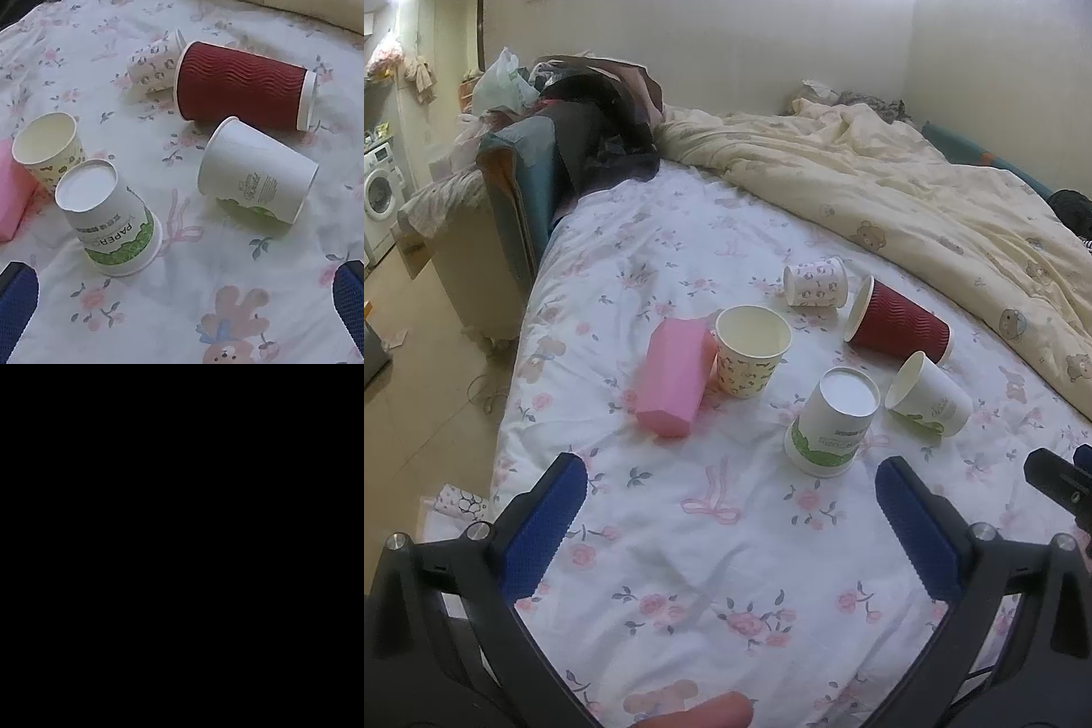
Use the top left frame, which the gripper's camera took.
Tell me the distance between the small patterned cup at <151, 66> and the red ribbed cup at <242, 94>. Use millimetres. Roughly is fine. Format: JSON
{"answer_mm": 132}

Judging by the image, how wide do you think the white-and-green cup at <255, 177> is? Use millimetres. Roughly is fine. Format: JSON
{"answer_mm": 58}

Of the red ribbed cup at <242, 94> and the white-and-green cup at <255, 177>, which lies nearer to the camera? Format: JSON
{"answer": "white-and-green cup"}

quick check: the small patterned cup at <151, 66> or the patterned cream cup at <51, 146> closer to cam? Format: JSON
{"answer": "patterned cream cup"}

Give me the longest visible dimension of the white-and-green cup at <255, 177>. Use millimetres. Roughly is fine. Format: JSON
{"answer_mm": 83}

